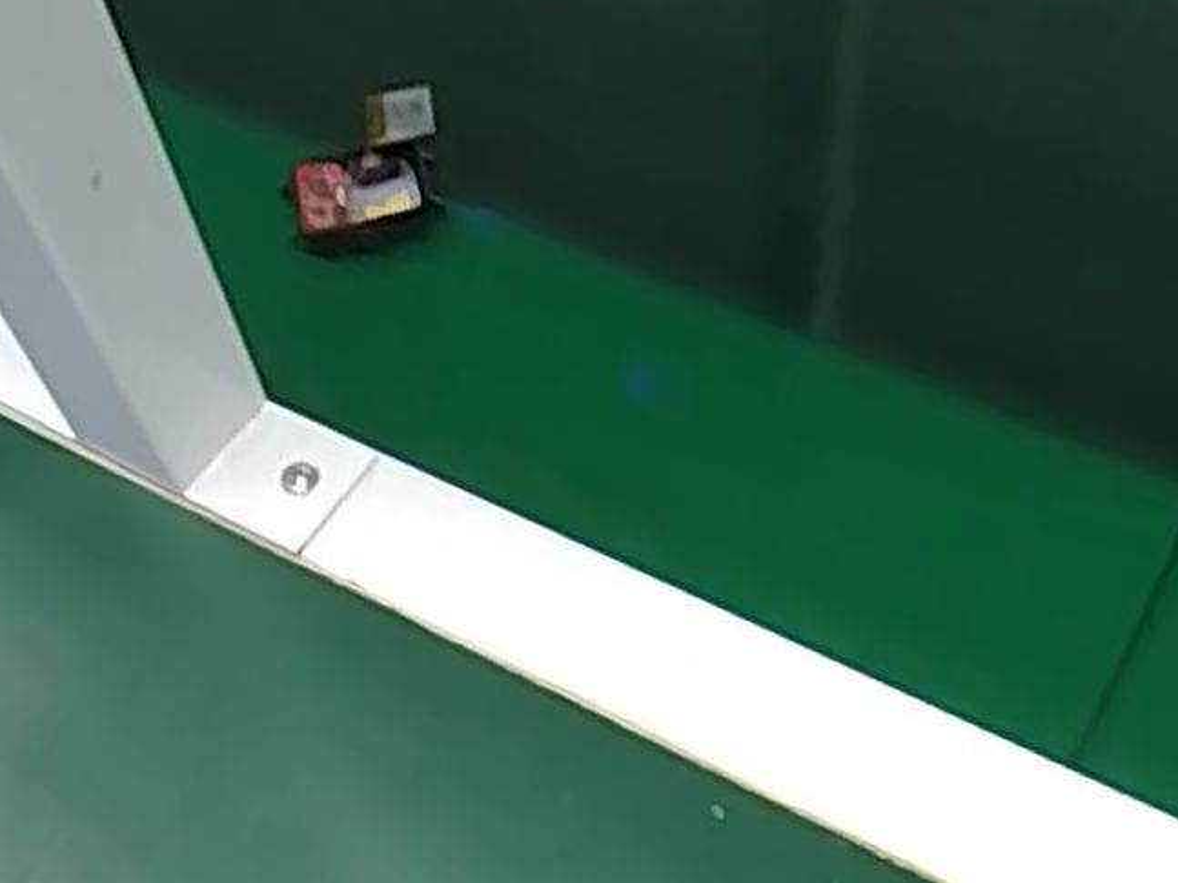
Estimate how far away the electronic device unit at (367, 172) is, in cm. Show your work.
Opposite edges: (371, 93), (371, 243)
True size ≈ 4.8 cm
Size in pixels = 243 − 93 = 150 px
Focal length ≈ 1430 px
Depth = focal length × true size ÷ size in pixels = 1430 × 4.8 ÷ 150 = 45.8 cm
